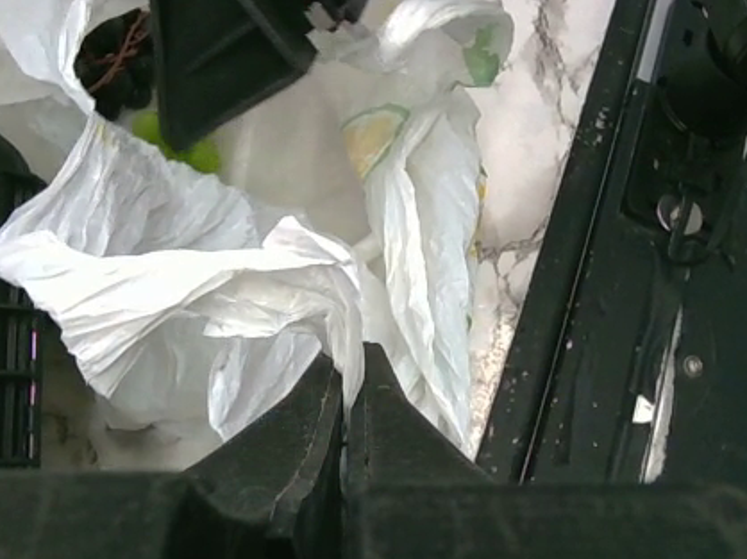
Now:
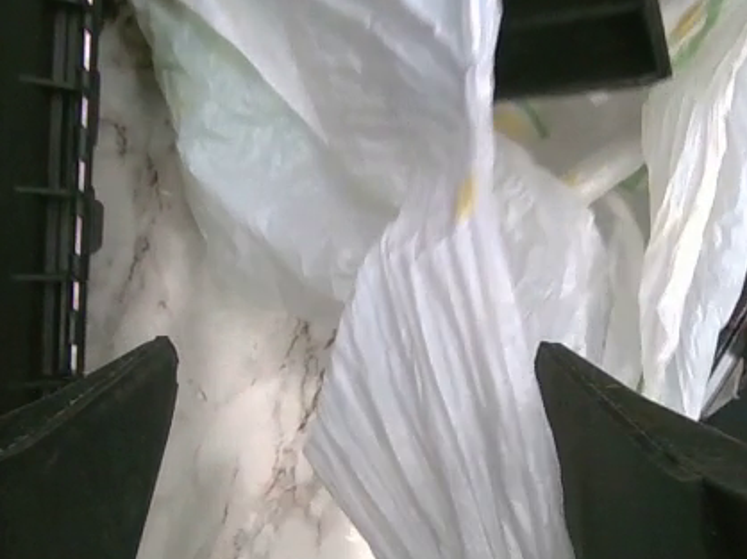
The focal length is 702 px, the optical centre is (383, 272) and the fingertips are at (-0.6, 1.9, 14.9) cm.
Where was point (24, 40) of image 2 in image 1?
out of view
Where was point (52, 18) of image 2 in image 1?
[6, 322]
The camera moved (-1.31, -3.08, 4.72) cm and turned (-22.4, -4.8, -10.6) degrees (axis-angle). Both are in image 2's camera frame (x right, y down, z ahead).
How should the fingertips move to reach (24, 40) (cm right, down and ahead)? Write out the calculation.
In image 1: out of view, so can't triangulate
Depth by eye ≈ 19.1 cm
Right of the camera ≈ -9.9 cm
Down from the camera ≈ -6.4 cm
From the fingertips = (right, down, depth) - fingertips = (-9.9, -6.4, 19.1) - (-0.6, 1.9, 14.9) = (-9.3, -8.3, 4.2) cm
Would closing now pinch that exact spot? no
